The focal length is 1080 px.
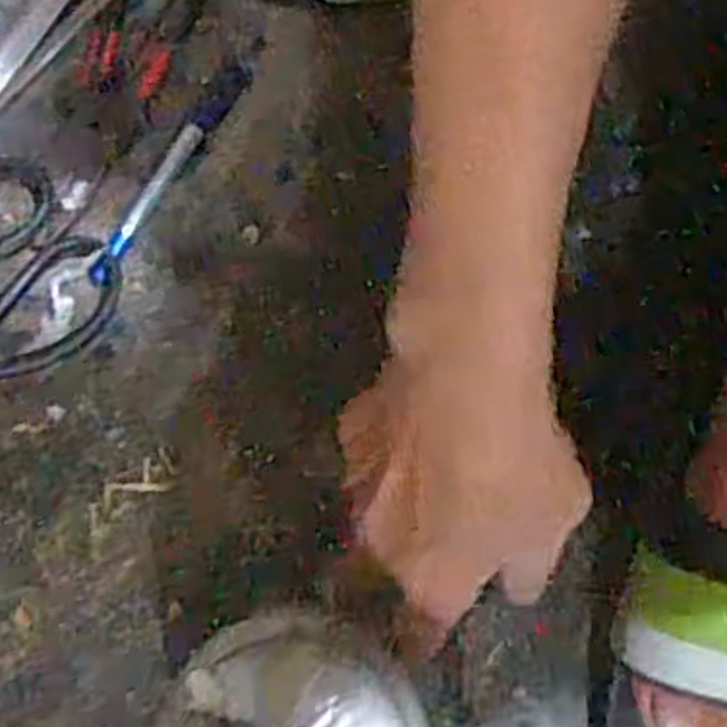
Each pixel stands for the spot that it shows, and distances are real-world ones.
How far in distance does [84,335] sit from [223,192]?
99 mm

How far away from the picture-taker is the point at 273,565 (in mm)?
508

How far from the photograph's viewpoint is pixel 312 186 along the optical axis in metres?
0.55

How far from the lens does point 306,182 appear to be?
0.55m

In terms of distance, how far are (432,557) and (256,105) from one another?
0.902 feet

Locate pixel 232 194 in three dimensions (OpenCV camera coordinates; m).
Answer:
(-0.067, -0.087, 0.545)

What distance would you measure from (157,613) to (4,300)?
0.16 meters

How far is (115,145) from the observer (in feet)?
1.78

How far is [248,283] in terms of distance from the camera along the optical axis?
537 mm

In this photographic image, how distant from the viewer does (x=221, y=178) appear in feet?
1.79

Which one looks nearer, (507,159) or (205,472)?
(507,159)

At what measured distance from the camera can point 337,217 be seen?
0.55 metres

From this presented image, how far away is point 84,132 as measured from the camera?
0.54 meters

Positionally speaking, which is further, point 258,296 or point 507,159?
point 258,296

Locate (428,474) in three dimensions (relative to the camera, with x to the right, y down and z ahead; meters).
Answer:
(0.021, 0.034, 0.360)

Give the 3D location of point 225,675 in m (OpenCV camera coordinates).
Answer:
(-0.048, 0.104, 0.390)

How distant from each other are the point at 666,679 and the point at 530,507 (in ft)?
0.47

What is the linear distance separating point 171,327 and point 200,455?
0.06 meters

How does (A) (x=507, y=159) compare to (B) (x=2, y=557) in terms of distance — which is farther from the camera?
(B) (x=2, y=557)

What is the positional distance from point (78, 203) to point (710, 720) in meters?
0.37

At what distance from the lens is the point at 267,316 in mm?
533
